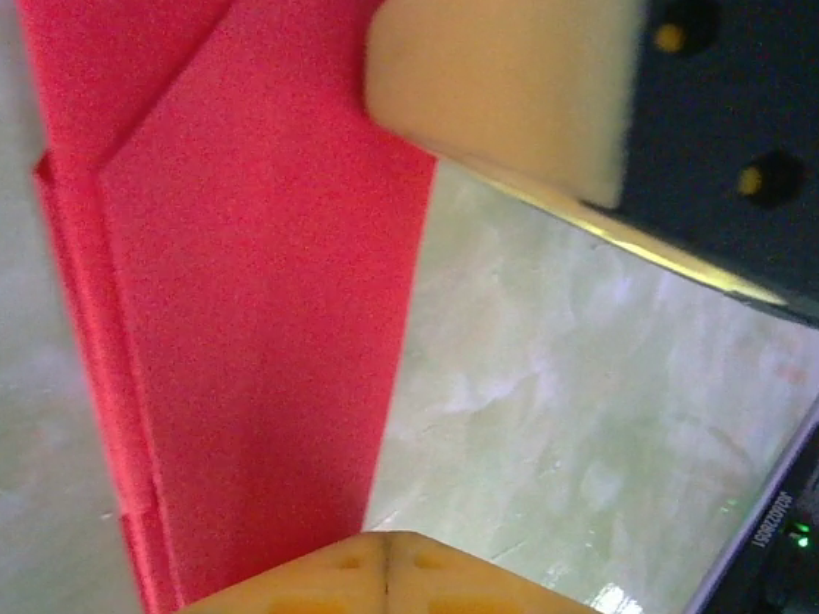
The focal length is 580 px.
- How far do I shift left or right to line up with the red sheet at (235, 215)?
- 0.02 m left
